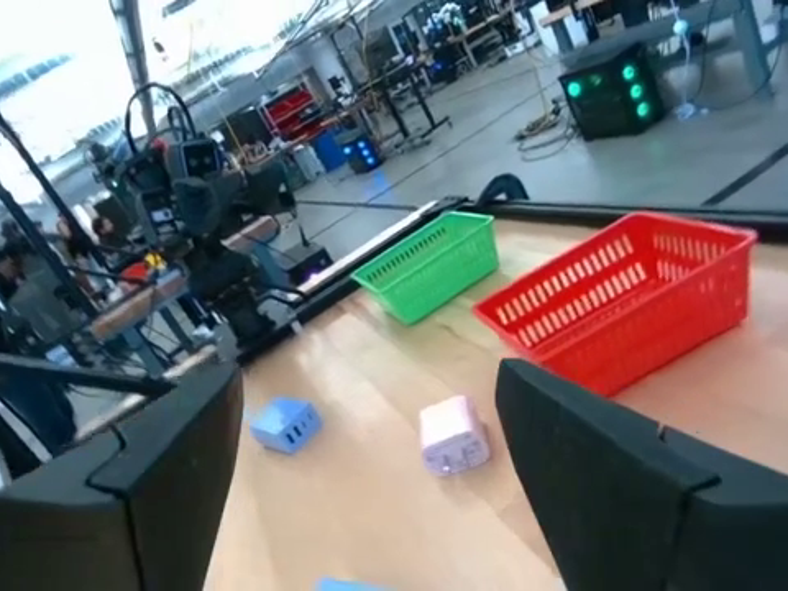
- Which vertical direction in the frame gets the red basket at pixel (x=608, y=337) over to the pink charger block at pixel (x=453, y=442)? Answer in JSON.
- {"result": "down"}
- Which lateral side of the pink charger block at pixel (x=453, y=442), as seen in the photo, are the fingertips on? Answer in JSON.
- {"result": "left"}
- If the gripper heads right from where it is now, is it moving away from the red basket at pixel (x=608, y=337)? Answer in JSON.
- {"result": false}
